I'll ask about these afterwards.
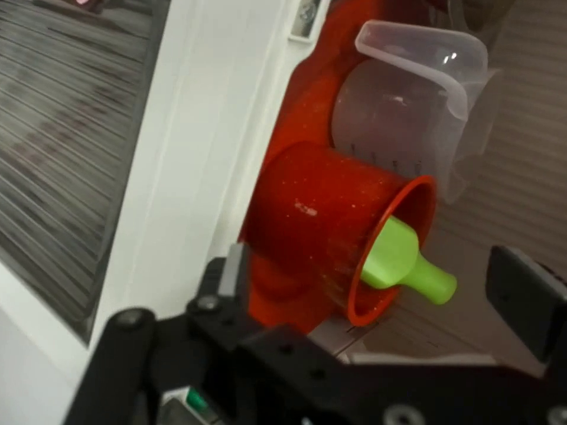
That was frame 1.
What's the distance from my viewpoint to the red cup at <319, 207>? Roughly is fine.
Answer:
It's 24 cm away.
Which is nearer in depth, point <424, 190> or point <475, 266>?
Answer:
It's point <424, 190>.
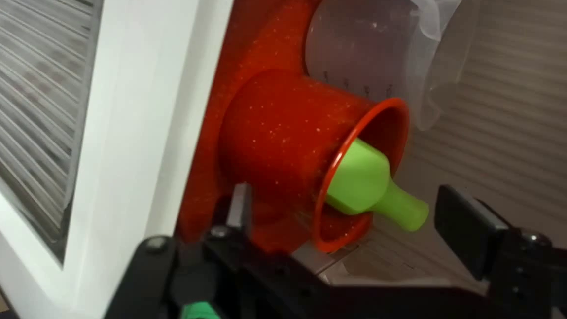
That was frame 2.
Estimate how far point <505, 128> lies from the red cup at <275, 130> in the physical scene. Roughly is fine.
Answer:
About 24 cm, straight-line.
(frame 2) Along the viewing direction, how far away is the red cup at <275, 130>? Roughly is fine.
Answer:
The red cup at <275, 130> sits about 20 cm away.
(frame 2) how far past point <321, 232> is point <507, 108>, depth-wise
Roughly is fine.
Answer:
12 cm more distance.
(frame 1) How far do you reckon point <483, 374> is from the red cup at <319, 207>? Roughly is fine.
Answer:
Somewhere around 15 cm.
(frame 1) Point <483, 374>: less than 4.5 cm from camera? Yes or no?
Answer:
No.
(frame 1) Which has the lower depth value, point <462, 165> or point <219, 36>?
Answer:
Point <219, 36> is the nearer one.
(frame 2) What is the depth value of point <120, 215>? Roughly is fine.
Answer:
17 cm or so.
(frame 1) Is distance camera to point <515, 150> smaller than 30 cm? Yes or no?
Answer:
No.
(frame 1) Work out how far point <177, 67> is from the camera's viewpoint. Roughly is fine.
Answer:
Roughly 20 cm from the viewpoint.
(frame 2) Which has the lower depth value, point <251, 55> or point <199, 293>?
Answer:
It looks like point <199, 293> is nearer.
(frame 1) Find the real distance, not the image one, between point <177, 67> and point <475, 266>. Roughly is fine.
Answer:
Just about 33 cm.
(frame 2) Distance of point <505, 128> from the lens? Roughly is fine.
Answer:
Point <505, 128> sits about 33 cm away.
